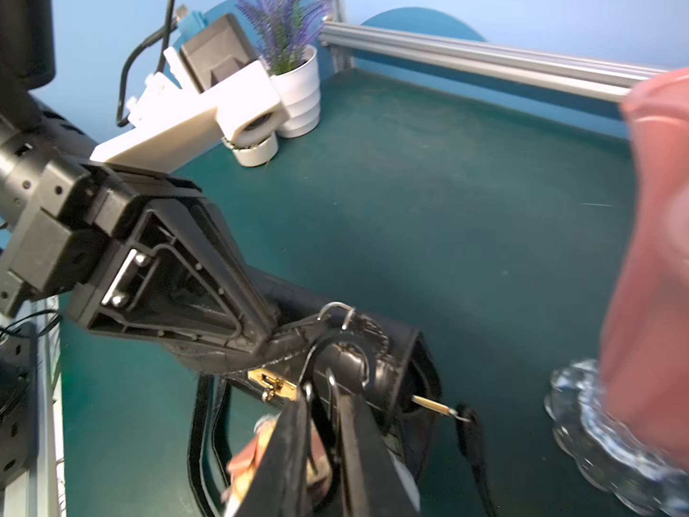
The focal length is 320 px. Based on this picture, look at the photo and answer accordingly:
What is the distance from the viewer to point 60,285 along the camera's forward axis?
5.45 inches

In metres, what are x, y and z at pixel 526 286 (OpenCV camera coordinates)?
(0.182, 0.026, 0.347)

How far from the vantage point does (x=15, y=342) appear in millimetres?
384

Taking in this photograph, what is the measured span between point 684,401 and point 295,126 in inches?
22.60

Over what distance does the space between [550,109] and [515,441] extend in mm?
450

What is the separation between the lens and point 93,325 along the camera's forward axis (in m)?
0.149

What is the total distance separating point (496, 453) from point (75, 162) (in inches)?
12.76

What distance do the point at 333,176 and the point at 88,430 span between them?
43.4cm

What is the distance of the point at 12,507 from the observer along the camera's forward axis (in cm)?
27.3

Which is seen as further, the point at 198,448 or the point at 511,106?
the point at 511,106

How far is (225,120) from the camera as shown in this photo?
148 mm

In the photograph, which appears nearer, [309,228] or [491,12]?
[309,228]

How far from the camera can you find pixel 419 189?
0.463 meters

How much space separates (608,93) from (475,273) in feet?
0.852

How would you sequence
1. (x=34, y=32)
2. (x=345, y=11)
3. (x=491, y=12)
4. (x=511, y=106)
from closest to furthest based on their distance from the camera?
(x=34, y=32) < (x=491, y=12) < (x=511, y=106) < (x=345, y=11)

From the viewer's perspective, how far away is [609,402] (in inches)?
8.29

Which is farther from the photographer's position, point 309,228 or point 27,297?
point 309,228

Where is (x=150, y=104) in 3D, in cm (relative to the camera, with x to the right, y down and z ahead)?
(-10.6, -7.8, 16.1)

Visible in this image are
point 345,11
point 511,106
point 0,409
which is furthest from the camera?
point 345,11

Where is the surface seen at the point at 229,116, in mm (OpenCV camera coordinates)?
(-56, -64, 147)

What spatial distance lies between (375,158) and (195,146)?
39.8 cm

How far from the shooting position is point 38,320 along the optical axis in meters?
0.411

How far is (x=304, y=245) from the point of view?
16.94 inches
